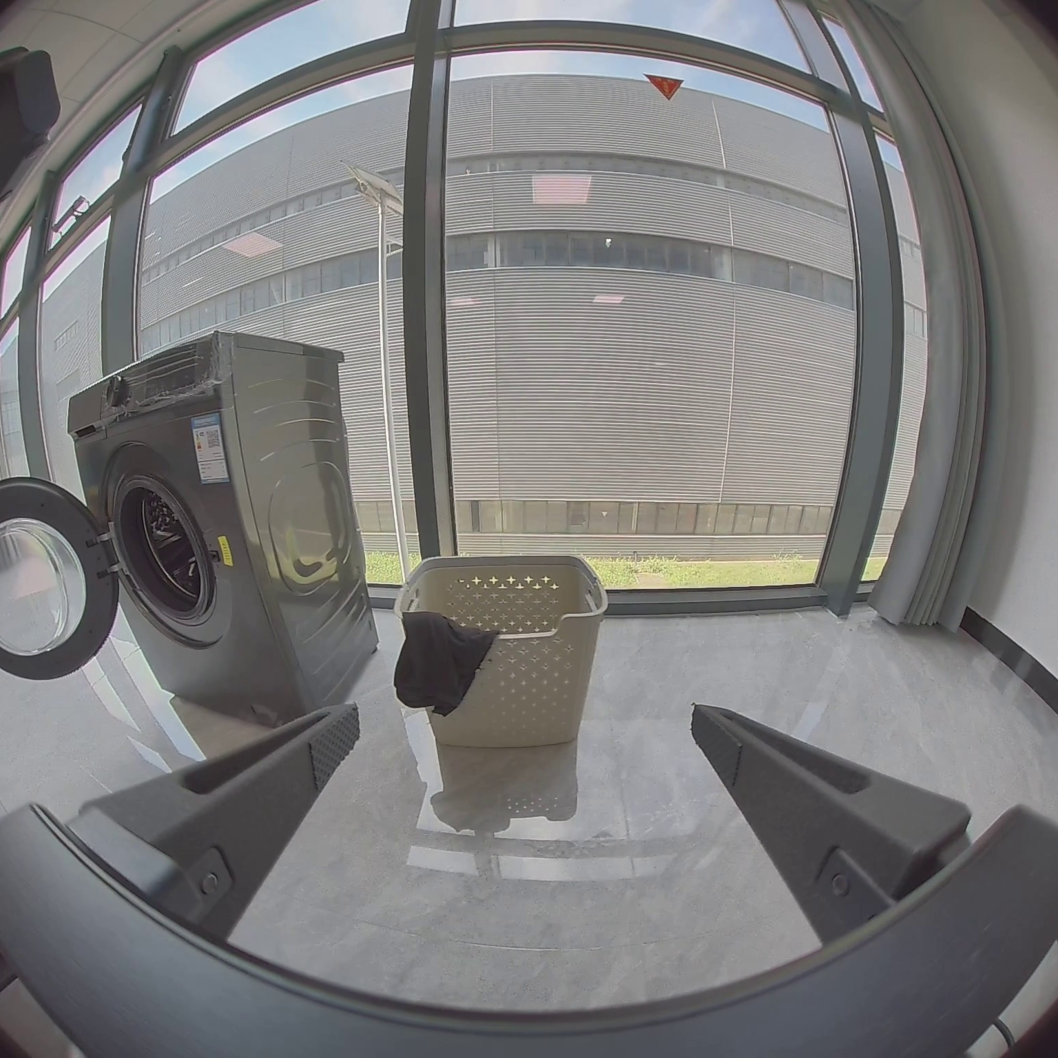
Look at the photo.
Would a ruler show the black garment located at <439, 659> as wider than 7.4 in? No.
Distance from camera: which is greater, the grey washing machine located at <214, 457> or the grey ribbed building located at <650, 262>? The grey ribbed building.
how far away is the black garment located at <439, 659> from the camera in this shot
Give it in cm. 54.8 cm.
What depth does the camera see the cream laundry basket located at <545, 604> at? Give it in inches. 33.1 in.
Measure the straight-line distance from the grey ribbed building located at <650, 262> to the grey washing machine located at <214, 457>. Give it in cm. 114.7 cm.
